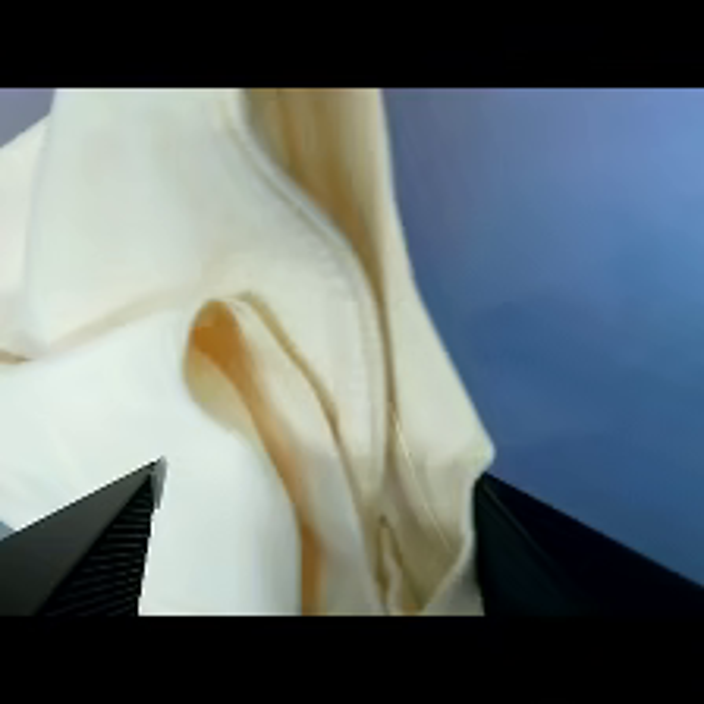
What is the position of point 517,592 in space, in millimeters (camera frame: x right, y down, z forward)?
(41, 39, 141)

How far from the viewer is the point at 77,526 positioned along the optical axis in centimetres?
13.0

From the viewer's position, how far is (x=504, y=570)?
14.6 centimetres

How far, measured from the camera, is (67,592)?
120 millimetres

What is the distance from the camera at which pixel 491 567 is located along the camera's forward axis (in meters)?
0.16

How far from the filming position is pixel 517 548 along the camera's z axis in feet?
0.46

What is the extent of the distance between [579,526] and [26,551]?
9.8 centimetres

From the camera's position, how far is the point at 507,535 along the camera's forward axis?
0.469 feet

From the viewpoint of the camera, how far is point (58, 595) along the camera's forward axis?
0.12 m

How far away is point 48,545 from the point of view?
0.399 feet

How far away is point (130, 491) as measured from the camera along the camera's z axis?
0.15 m

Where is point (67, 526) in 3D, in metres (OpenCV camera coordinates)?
(-0.043, 0.024, 0.130)

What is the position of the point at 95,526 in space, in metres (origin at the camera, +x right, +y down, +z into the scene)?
(-0.038, 0.025, 0.132)

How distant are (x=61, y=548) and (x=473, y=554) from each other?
3.36 inches
